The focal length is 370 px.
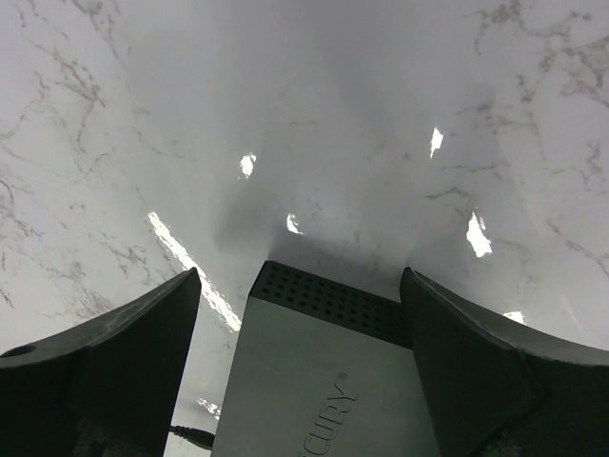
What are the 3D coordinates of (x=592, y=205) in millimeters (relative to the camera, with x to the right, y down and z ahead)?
(98, -8, 124)

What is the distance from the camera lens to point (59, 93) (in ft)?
0.476

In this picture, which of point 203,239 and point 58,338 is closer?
point 58,338

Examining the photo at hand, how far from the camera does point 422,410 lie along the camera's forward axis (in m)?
0.142

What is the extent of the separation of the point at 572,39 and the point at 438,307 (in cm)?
8.5

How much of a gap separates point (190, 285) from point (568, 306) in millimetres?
147

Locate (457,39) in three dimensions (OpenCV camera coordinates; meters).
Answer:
(0.046, -0.057, 0.110)

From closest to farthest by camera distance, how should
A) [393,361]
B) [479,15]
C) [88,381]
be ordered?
[88,381], [479,15], [393,361]

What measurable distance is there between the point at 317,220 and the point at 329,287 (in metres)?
0.029

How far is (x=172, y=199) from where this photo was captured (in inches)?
6.19

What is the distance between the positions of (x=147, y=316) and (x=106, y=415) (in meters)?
0.027

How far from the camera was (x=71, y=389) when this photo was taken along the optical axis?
69mm

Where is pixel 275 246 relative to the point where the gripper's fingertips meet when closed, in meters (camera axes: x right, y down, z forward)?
(-0.010, -0.014, 0.009)

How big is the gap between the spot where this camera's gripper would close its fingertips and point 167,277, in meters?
0.070

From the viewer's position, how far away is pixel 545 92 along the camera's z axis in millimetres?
112

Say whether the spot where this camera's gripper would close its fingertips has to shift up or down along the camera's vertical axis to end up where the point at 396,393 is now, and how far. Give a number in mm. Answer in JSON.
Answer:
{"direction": "down", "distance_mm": 42}

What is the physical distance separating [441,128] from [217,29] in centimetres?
8.1

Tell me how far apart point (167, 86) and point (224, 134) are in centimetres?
2.6

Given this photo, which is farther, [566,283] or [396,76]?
[566,283]

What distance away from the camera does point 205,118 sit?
0.138 m

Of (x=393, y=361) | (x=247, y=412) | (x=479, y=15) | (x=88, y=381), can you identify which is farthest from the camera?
(x=247, y=412)

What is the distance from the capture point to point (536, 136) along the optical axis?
0.118 meters

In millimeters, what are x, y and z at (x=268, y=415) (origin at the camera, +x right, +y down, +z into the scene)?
(-14, 78, 155)

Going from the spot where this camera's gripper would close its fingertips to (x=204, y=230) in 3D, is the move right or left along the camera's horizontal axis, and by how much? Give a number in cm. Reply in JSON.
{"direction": "left", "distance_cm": 4.1}

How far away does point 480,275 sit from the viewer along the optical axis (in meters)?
0.145

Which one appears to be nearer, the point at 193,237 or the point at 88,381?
the point at 88,381

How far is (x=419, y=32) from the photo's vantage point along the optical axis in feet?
0.366
